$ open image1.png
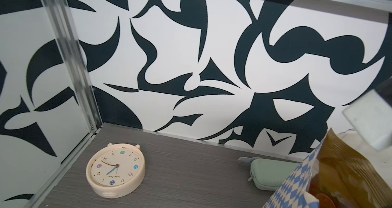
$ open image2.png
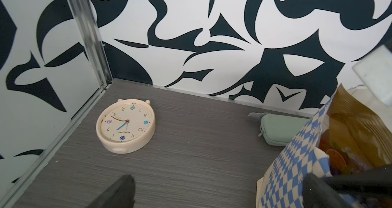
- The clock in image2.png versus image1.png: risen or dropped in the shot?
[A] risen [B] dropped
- [A] risen
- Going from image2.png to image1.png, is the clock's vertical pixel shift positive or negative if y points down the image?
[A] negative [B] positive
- [B] positive
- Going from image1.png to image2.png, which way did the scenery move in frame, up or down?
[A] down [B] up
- [B] up
